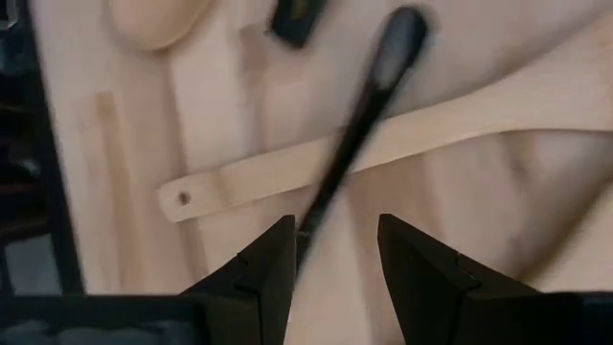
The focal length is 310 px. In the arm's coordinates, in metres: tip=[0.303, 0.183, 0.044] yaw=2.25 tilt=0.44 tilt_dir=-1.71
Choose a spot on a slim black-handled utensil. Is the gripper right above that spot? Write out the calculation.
Slim black-handled utensil: at (359, 120)
Going straight down, the gripper lands at: (364, 204)
Offset right in the image ≈ -0.002 m
Offset up in the image ≈ 0.042 m
Image right, in the arm's axes = (cos(yaw), sin(yaw)) = (cos(2.25), sin(2.25)) = (-0.628, 0.778)
Image up, in the arm's axes = (-sin(yaw), cos(yaw)) = (-0.778, -0.628)
Move = offset right * image right + offset up * image up = -0.002 * (-0.628, 0.778) + 0.042 * (-0.778, -0.628) = (-0.031, -0.028) m
Goal = tip + move = (0.303, 0.183) + (-0.031, -0.028) = (0.272, 0.155) m
Length of the move = sqrt((-0.031)^2 + (-0.028)^2) = 0.042 m
Lined up (within 0.02 m)? 0.042 >= 0.02, so no
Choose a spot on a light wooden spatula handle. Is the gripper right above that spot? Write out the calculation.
Light wooden spatula handle: at (287, 168)
Going straight down, the gripper lands at: (364, 204)
Offset right in the image ≈ -0.039 m
Offset up in the image ≈ 0.019 m
Image right, in the arm's axes = (cos(yaw), sin(yaw)) = (cos(2.25), sin(2.25)) = (-0.628, 0.778)
Image up, in the arm's axes = (-sin(yaw), cos(yaw)) = (-0.778, -0.628)
Move = offset right * image right + offset up * image up = -0.039 * (-0.628, 0.778) + 0.019 * (-0.778, -0.628) = (0.010, -0.042) m
Goal = tip + move = (0.303, 0.183) + (0.010, -0.042) = (0.313, 0.141) m
Length of the move = sqrt(0.010^2 + (-0.042)^2) = 0.043 m
Lined up (within 0.02 m)? 0.043 >= 0.02, so no
